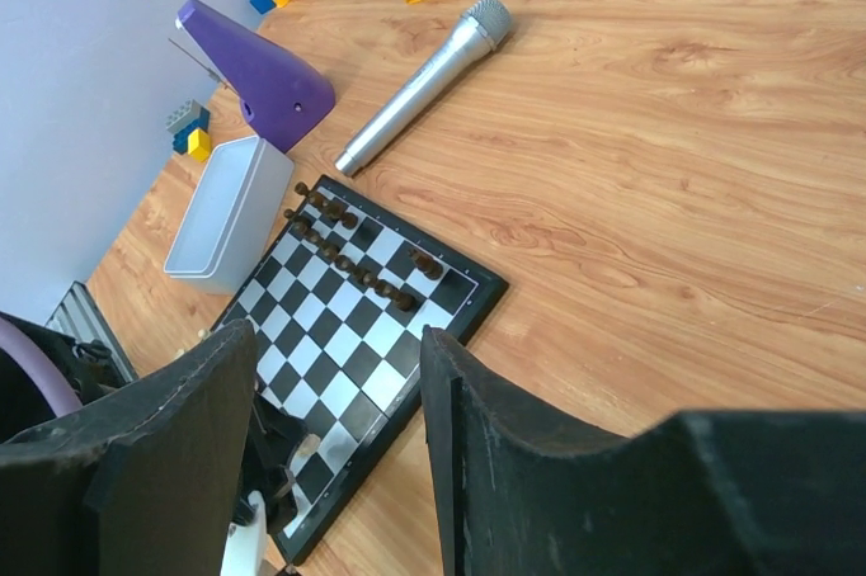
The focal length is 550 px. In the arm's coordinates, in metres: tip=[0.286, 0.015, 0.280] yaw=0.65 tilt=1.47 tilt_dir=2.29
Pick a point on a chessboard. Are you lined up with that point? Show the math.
Chessboard: pixel (338, 335)
Spot straight below the gripper: (594, 489)
Offset right in the picture ≈ -0.192 m
Offset up in the picture ≈ 0.152 m
Picture right, in the arm's axes = (cos(yaw), sin(yaw)) = (cos(0.65), sin(0.65)) = (0.796, 0.605)
Picture up, in the arm's axes = (-sin(yaw), cos(yaw)) = (-0.605, 0.796)
Move = offset right × picture right + offset up × picture up = -0.192 × (0.796, 0.605) + 0.152 × (-0.605, 0.796) = (-0.245, 0.005) m
Goal = tip + move = (0.286, 0.015) + (-0.245, 0.005) = (0.041, 0.020) m
Distance to move = √((-0.245)² + 0.005²) = 0.245 m
Lined up (within 0.02 m)? 0.245 ≥ 0.02, so no
